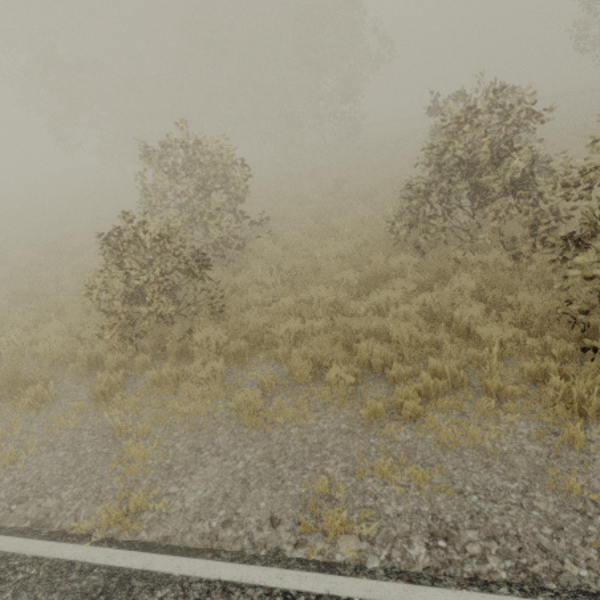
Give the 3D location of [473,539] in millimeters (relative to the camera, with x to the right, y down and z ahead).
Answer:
(1515, 2121, 3918)

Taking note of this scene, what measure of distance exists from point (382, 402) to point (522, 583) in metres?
2.30

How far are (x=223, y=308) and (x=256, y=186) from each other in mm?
14665

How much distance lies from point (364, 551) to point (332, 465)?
1066 millimetres

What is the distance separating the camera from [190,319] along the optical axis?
9073 millimetres

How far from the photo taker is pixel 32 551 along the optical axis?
4043 millimetres

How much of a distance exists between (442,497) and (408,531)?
54 cm

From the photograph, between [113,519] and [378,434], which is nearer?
[113,519]

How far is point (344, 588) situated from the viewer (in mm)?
3478

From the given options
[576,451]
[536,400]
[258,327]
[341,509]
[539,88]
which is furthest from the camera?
[539,88]

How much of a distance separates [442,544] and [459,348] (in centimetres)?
353

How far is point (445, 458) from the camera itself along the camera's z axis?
4.78 m

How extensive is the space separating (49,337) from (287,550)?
21.7 feet

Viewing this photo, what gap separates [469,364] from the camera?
6327mm

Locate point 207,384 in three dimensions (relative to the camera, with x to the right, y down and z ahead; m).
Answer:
(-1.43, 1.29, 6.43)

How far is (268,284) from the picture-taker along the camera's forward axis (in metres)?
10.0

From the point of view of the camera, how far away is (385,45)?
30350 millimetres

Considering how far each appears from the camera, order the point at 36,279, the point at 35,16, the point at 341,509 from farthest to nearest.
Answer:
the point at 35,16 > the point at 36,279 > the point at 341,509

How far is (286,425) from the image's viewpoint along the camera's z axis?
5537mm

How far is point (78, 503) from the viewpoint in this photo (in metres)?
4.73

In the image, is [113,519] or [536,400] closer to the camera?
[113,519]

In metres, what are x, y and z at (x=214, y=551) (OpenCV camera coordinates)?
(-0.82, 2.37, 3.97)
